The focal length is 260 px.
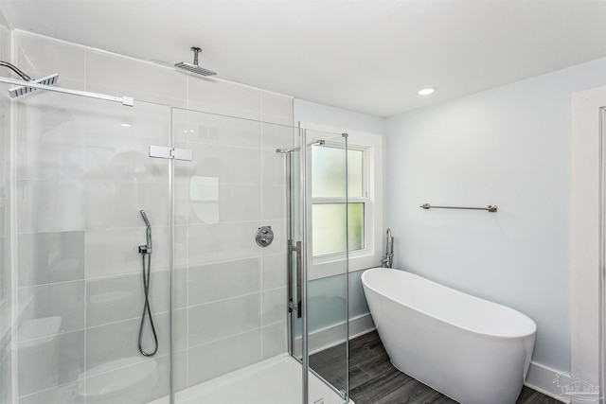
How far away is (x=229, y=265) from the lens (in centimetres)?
188

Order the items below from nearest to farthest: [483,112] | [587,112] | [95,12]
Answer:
[95,12]
[587,112]
[483,112]

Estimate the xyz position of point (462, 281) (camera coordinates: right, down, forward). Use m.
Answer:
(1.50, 0.75, 2.49)

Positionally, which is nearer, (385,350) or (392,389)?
(392,389)

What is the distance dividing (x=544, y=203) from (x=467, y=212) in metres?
0.55

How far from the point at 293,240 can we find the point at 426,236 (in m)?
1.55

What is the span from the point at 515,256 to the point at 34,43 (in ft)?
11.6

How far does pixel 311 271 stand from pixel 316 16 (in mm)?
1649

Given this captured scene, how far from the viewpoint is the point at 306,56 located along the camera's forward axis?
1725 millimetres

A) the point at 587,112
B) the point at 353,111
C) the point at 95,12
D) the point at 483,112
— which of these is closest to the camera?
the point at 95,12

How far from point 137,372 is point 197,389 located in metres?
0.40

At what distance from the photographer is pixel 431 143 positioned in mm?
2748

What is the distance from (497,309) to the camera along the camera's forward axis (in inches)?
83.4

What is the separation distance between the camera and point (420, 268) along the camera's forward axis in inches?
112

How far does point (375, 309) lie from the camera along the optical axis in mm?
2301

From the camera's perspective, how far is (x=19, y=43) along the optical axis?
4.66ft

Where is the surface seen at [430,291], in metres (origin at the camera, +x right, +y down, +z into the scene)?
(1.25, 0.88, 2.59)

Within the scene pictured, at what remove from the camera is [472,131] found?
243cm

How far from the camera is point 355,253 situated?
9.85 feet

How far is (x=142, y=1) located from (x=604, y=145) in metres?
2.86

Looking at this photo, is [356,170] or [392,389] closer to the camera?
[392,389]

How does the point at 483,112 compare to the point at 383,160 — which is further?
the point at 383,160

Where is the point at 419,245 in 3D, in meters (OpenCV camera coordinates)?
(1.26, 0.47, 2.85)
